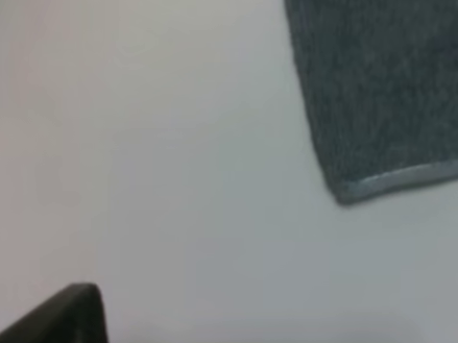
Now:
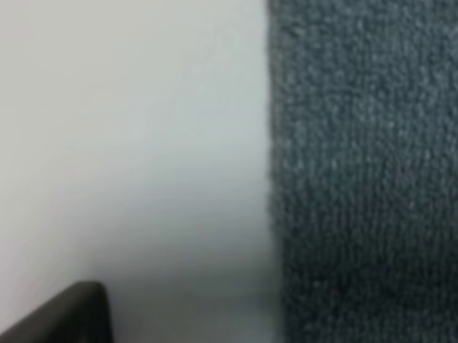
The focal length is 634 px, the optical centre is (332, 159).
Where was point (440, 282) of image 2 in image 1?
[386, 78]
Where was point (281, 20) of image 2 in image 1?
out of view
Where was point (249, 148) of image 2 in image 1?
[279, 24]
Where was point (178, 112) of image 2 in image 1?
[243, 10]
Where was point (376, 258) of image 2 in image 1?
[351, 70]
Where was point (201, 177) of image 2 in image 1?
[258, 43]
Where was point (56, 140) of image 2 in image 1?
[188, 34]
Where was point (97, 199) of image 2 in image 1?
[210, 63]
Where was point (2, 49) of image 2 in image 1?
out of view
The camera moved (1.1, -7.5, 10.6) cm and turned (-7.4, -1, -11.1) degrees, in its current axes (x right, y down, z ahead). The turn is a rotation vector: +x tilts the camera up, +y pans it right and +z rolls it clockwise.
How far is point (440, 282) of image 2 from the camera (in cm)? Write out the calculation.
Match in image 1: (386, 78)
Lens distortion: small
Without the rotation = (386, 78) rotated by (7.4, 1, 11.1) degrees = (422, 7)
Parallax in y = 7 - 282 = -275 px
Pixels from centre = 7 - 159 = -152 px
Depth = (focal length × move down - pixels from centre × move ahead) / parallax = (634 × (-7.5) - (-152) × 10.6) / (-275) = (-4755 - (-1611.2)) / (-275) = -3143.8 / (-275) = 11.4 cm
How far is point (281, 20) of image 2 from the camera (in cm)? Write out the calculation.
Match in image 1: out of view, so can't triangulate
Depth by eye ≈ 10.0 cm
